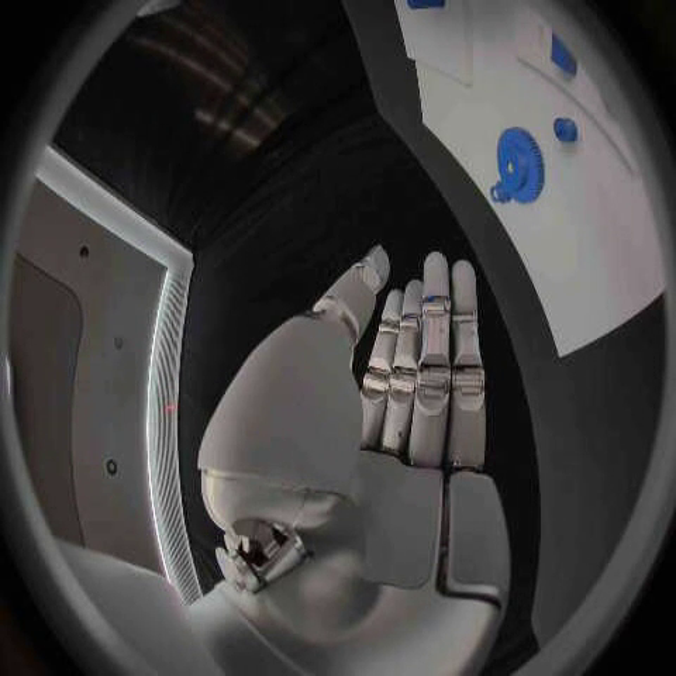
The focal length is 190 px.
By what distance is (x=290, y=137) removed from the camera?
1016 mm

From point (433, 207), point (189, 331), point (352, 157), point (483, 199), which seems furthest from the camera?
point (189, 331)

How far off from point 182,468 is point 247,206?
1691mm

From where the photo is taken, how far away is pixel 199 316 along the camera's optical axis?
119.9 centimetres

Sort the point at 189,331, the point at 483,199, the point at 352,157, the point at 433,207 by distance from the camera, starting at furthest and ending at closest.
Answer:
1. the point at 189,331
2. the point at 352,157
3. the point at 433,207
4. the point at 483,199

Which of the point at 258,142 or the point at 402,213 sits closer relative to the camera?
the point at 402,213

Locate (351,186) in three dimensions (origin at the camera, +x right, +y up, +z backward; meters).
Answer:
(0.052, 0.586, -0.819)

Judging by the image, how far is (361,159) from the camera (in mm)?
827

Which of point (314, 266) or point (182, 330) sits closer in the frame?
point (314, 266)

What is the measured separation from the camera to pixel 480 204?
0.225m

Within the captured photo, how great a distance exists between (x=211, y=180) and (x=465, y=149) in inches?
63.28

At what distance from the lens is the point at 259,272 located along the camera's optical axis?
97.0 centimetres

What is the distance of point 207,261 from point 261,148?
812 millimetres

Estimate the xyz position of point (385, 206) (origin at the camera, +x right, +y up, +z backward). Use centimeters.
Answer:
(18.7, 44.4, -72.5)

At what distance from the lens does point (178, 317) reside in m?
1.272

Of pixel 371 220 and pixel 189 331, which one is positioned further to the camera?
pixel 189 331

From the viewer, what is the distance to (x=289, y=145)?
1.054 metres

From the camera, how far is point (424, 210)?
0.651 meters

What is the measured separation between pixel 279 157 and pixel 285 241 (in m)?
0.673

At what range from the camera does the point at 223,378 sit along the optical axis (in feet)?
3.150

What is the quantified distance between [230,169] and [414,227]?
132.1 cm

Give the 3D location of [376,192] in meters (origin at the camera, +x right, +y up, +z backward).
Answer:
(0.160, 0.520, -0.755)

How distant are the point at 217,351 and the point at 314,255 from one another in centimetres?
74.6
